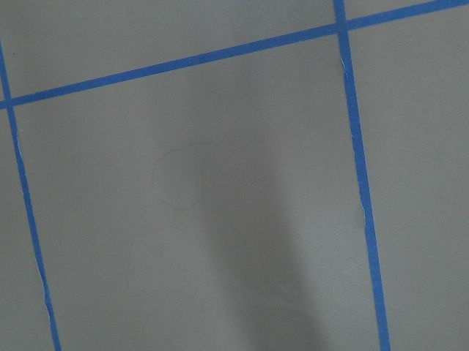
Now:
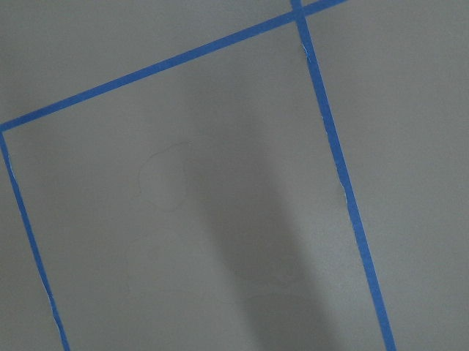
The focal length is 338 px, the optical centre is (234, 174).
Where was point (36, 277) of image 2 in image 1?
[31, 261]
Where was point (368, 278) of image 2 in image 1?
[375, 302]
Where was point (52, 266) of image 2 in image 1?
[50, 251]
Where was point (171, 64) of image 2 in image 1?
[201, 60]
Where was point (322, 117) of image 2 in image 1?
[352, 135]
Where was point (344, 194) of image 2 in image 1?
[363, 216]
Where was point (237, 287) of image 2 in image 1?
[241, 295]
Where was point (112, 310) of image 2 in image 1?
[108, 303]
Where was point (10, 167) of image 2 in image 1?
[17, 145]
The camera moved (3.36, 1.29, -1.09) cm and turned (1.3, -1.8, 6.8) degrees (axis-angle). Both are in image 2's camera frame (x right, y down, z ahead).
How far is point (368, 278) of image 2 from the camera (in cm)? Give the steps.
Same point in image 1: (375, 302)
Lens distortion: small
Without the rotation = (375, 302) rotated by (-1.3, 1.8, -6.8) degrees = (404, 294)
Disparity in x = 404 - 368 = 36 px
Pixels from centre = 404 - 234 = 170 px
Depth = (focal length · move right - pixels from centre · move ahead) / disparity = (338 · 3.36 - 170 · (-1.09)) / 36 = (1135.68 - (-185.3)) / 36 = 1320.98 / 36 = 36.7 cm
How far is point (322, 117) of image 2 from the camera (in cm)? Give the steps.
Same point in image 1: (352, 135)
Lens distortion: small
Without the rotation = (352, 135) rotated by (-1.3, 1.8, -6.8) degrees = (359, 128)
Disparity in x = 359 - 322 = 37 px
Pixels from centre = 359 - 234 = 125 px
Depth = (focal length · move right - pixels from centre · move ahead) / disparity = (338 · 3.36 - 125 · (-1.09)) / 37 = (1135.68 - (-136.25)) / 37 = 1271.93 / 37 = 34.4 cm
